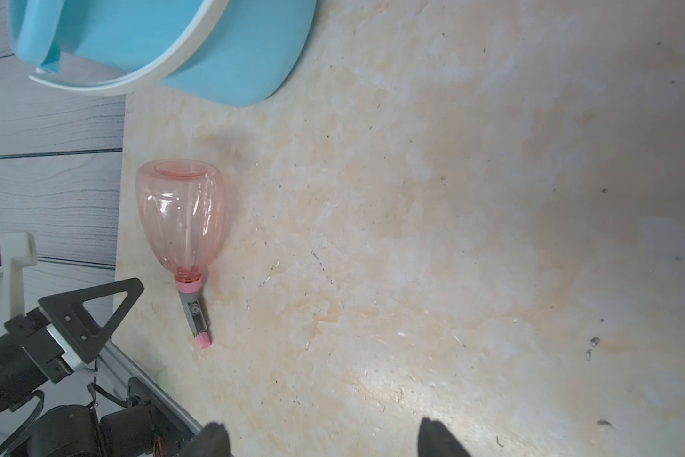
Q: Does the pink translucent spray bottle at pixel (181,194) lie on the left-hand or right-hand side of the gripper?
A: Left.
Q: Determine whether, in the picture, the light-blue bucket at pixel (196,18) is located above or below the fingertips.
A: Above.
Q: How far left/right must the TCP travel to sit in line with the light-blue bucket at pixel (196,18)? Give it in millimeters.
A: Left: 80 mm.
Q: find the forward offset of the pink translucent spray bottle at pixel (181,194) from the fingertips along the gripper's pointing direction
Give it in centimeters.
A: 22.4 cm.
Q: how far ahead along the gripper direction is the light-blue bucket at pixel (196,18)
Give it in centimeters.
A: 16.8 cm.
